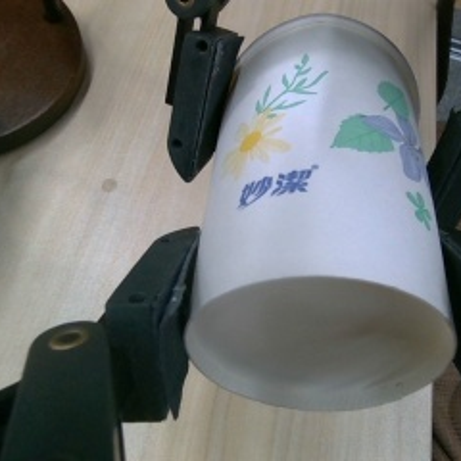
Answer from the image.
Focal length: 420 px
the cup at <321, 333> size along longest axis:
8.7 centimeters
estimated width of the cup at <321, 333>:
4.4 centimeters
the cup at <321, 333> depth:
7.2 centimeters
